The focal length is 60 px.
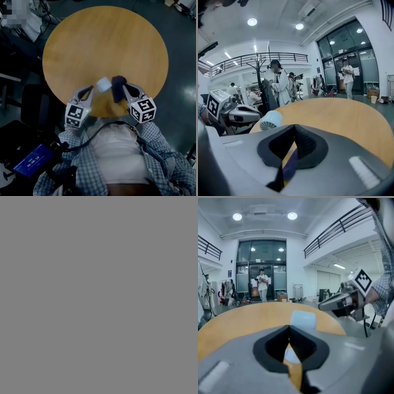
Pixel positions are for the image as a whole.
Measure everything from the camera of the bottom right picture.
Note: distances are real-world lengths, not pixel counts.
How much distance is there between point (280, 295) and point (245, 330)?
322.4 centimetres

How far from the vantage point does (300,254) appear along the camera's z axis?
142.15 inches

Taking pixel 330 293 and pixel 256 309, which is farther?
pixel 330 293

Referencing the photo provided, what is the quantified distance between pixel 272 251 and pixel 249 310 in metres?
4.171

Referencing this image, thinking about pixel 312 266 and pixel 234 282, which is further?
pixel 312 266

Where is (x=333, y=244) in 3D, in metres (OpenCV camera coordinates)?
(1.443, -1.840, 1.751)

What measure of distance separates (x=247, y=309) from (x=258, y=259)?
3931mm

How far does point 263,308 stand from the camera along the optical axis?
0.570m

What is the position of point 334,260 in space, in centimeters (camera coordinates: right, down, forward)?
(204.2, -181.5, 283.2)

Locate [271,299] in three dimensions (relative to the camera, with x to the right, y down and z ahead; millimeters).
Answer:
(-1523, 257, 3729)

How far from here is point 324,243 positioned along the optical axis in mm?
2195

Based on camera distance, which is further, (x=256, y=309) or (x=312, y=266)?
(x=312, y=266)

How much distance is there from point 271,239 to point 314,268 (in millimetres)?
3484

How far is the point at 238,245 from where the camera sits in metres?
2.208

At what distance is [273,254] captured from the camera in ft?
10.847

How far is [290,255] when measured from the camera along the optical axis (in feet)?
11.262

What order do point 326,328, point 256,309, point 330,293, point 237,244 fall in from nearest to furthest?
point 326,328, point 256,309, point 237,244, point 330,293

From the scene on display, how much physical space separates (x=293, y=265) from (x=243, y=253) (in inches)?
133.54

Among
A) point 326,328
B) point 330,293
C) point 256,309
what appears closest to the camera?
point 326,328

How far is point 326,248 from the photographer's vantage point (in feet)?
6.830

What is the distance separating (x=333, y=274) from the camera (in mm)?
4732

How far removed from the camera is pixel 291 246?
3.326 metres

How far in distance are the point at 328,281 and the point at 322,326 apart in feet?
16.752
